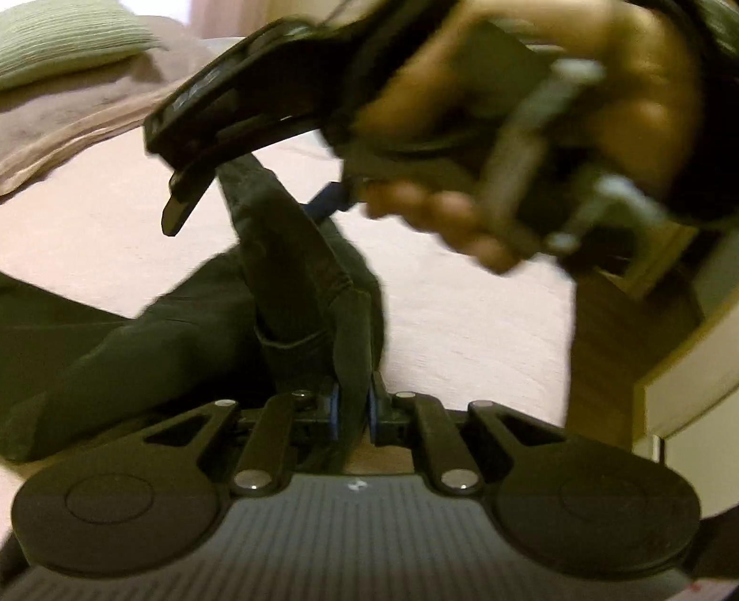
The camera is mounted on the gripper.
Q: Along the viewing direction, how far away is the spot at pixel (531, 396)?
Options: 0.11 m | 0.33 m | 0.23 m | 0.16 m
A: 0.33 m
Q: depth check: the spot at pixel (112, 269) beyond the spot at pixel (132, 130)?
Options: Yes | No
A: No
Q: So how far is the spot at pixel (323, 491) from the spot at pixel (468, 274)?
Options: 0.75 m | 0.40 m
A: 0.40 m
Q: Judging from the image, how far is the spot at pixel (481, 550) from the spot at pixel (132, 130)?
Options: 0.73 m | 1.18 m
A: 0.73 m
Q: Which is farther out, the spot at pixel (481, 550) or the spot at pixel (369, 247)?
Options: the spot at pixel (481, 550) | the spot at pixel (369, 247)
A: the spot at pixel (369, 247)
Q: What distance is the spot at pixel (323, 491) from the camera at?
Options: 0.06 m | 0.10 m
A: 0.06 m
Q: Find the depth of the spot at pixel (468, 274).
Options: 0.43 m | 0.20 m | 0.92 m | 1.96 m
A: 0.43 m
